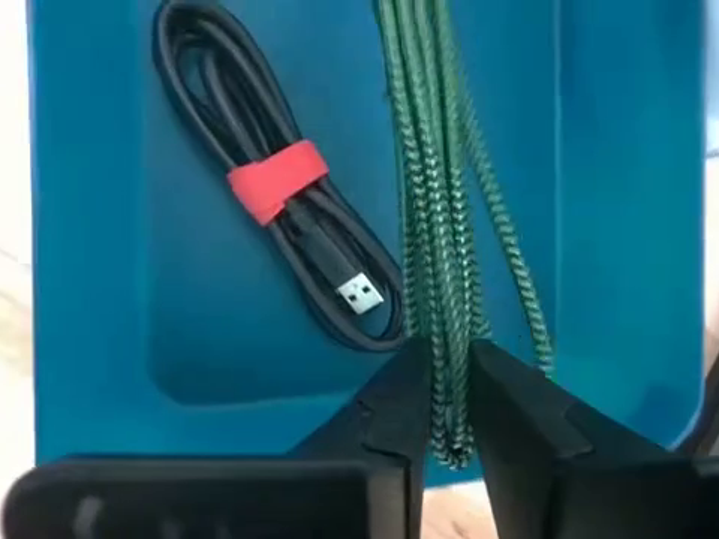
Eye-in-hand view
How much is the distance from the spot at pixel column 453, row 156 to the teal bin near column 87, row 225? (Unit: centimetres) Answer in JSON.
Answer:
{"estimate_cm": 9.6}
The teal bin near column 87, row 225 — depth? (Unit: centimetres) Answer in JSON.
Answer:
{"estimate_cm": 13.3}
As seen in the photo, which lies farther from the camera: the spot at pixel column 504, row 413 or the spot at pixel column 611, row 66? Answer in JSON.
Answer:
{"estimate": "spot at pixel column 611, row 66"}
Say the depth of the spot at pixel column 712, row 32. (Unit: centimetres) Answer in JSON.
Answer:
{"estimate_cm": 15.0}
Work out whether the spot at pixel column 577, row 430 or the spot at pixel column 453, row 156 is the more distant one. Answer in JSON.
Answer:
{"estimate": "spot at pixel column 453, row 156"}
How much greater is the camera distance to the spot at pixel column 613, row 195 than to the spot at pixel column 84, row 193? (Unit: centimetres) Answer in JSON.
Answer:
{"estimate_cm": 4.7}
